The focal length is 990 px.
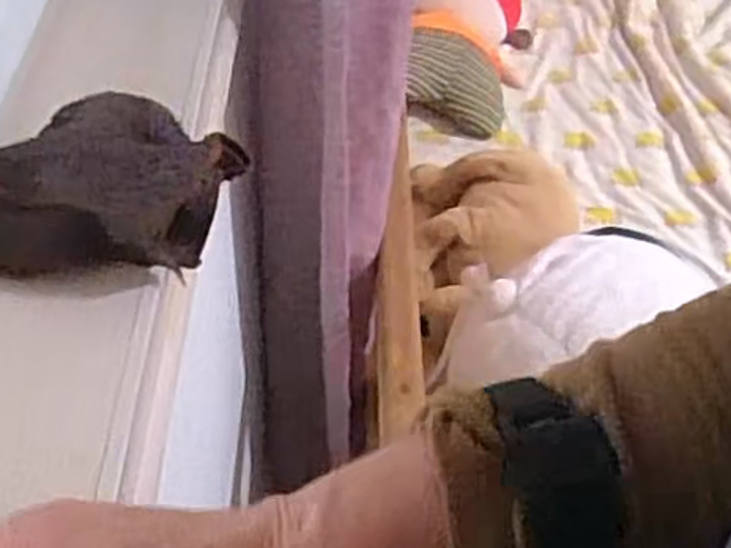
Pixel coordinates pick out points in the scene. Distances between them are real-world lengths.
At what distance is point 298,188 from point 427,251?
27.3 centimetres

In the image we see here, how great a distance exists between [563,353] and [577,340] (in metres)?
0.02

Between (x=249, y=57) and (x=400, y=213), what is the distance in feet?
1.30

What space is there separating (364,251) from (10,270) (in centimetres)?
56.4

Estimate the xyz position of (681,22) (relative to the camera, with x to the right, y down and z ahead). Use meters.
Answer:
(0.559, -0.444, 1.742)

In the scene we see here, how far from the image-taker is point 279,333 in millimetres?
1057

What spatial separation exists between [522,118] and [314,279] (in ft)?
2.19

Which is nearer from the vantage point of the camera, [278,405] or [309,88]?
[309,88]

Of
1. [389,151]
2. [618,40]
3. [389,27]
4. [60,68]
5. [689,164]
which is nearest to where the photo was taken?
[60,68]

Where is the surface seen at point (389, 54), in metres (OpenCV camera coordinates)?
(0.021, -0.186, 0.839)

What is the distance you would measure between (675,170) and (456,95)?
34.6cm

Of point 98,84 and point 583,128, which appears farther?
point 583,128

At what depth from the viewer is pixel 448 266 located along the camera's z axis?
119.8 centimetres

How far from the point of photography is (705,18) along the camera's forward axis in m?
1.75

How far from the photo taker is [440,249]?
1233 mm

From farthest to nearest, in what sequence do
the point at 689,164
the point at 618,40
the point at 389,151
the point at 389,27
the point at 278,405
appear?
the point at 618,40 > the point at 689,164 > the point at 278,405 > the point at 389,151 > the point at 389,27

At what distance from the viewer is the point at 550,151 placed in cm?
150.1

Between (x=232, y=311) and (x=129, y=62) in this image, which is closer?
(x=129, y=62)

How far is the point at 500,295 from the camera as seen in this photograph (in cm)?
100.6

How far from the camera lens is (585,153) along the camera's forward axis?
1.49 metres

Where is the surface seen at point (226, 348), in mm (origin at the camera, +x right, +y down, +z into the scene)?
(-124, 66, 886)

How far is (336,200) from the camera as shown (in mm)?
892

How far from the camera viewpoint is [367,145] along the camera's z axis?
89.8cm
